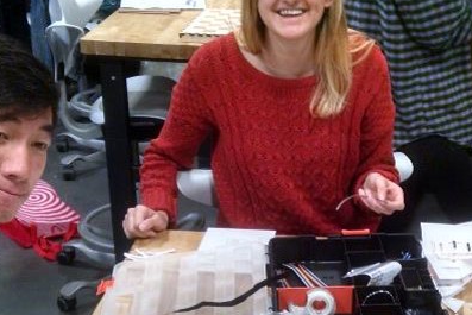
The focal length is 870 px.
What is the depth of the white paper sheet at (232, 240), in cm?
181.3
